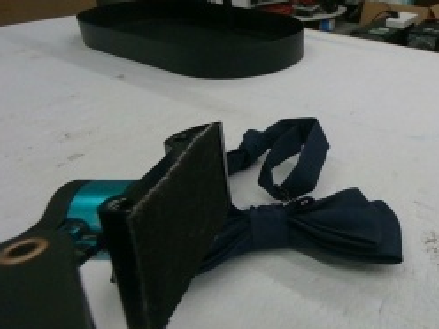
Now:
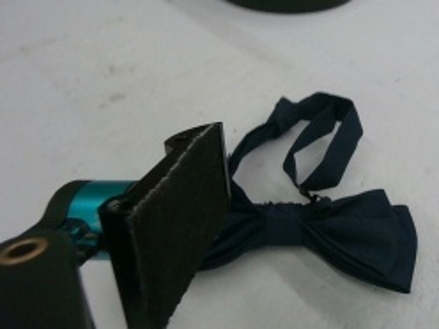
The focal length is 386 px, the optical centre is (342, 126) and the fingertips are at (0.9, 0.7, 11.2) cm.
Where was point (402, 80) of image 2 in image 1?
[356, 112]
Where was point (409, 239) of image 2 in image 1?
[392, 222]
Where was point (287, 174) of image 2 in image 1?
[263, 188]
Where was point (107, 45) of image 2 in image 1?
[60, 117]
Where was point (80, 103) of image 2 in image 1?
[35, 165]
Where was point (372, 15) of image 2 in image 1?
[318, 70]
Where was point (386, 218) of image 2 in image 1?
[367, 207]
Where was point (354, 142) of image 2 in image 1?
[323, 152]
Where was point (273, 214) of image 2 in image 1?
[257, 214]
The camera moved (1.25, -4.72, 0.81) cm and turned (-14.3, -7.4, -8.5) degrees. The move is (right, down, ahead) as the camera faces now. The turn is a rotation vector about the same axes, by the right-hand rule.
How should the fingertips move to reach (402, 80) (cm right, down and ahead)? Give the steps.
Same point in image 1: (356, 112)
Lens distortion: small
Corrected for the turn = (356, 112) rotated by (14.3, 7.4, 8.5) degrees = (418, 18)
Shift in y = 18 − 80 = -62 px
Pixels from centre = 18 − 126 = -108 px
Depth = (focal length × move down − pixels from centre × move ahead) ÷ shift = (386 × (-4.72) − (-108) × 0.81) ÷ (-62) = (-1821.92 − (-87.48)) ÷ (-62) = -1734.44 ÷ (-62) = 28.0 cm
Right of the camera = (x − centre x) × depth ÷ focal length = (402 − 342) × 28.0 ÷ 386 = 4.4 cm
Down from the camera = (y − centre y) × depth ÷ focal length = (80 − 126) × 28.0 ÷ 386 = -3.3 cm
Offset = (right, down, depth) − fingertips = (4.4, -3.3, 28.0) − (0.9, 0.7, 11.2) = (3.5, -4.0, 16.8) cm
Between the fingers? no
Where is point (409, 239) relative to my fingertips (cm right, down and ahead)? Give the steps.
Same point in image 1: (392, 222)
Lens distortion: small
Corrected for the turn = (392, 222) rotated by (14.3, 7.4, 8.5) degrees = (434, 135)
Shift in y = 135 − 239 = -104 px
Pixels from centre = 135 − 126 = 9 px
Depth = (focal length × move down − pixels from centre × move ahead) ÷ shift = (386 × (-4.72) − 9 × 0.81) ÷ (-104) = (-1821.92 − 7.29) ÷ (-104) = -1829.21 ÷ (-104) = 17.6 cm
Right of the camera = (x − centre x) × depth ÷ focal length = (409 − 342) × 17.6 ÷ 386 = 3.1 cm
Down from the camera = (y − centre y) × depth ÷ focal length = (239 − 126) × 17.6 ÷ 386 = 5.2 cm
Offset = (right, down, depth) − fingertips = (3.1, 5.2, 17.6) − (0.9, 0.7, 11.2) = (2.2, 4.5, 6.4) cm
Between the fingers? no
